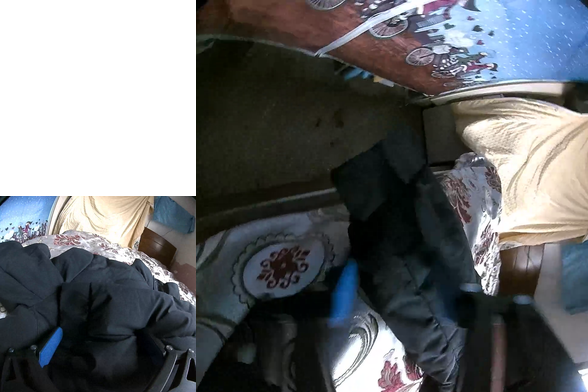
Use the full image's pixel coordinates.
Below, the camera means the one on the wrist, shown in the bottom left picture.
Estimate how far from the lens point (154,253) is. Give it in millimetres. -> approximately 1223 mm
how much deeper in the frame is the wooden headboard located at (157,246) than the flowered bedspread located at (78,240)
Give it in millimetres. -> approximately 731 mm
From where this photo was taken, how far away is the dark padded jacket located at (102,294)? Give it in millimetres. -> approximately 112 mm
